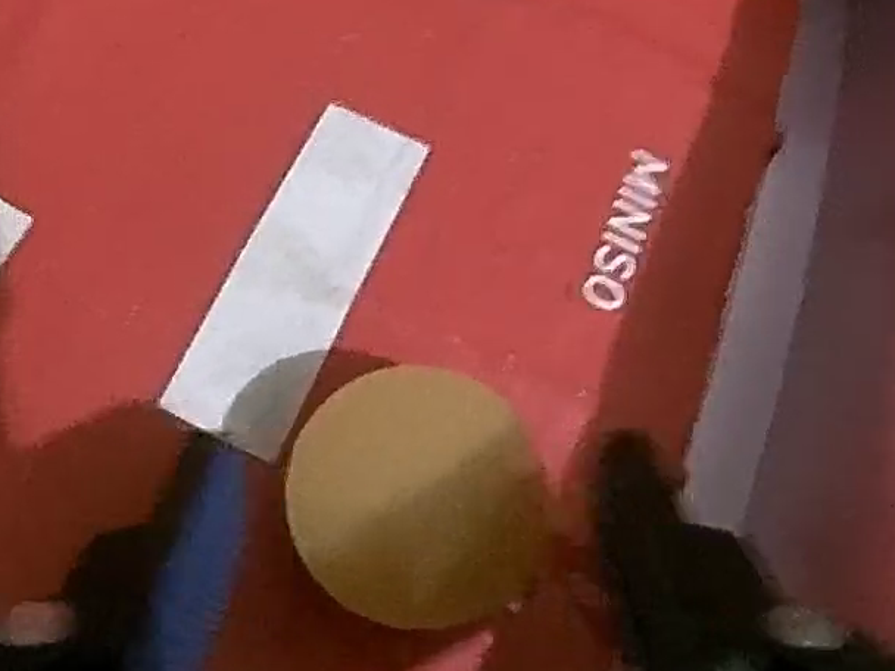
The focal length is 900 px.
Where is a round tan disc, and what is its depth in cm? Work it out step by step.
Position in the image: (418, 501)
Edges: (384, 366), (443, 632)
Size in pixels = sqrt((443 - 384)^2 + (632 - 366)^2) = 272 px
Physical size ≈ 3.9 cm
Distance from the camera = focal length * physical size / size in pixels = 900 * 3.9 / 272 = 12.9 cm
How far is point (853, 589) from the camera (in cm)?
11.1
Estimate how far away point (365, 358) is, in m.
0.15
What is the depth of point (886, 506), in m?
0.11
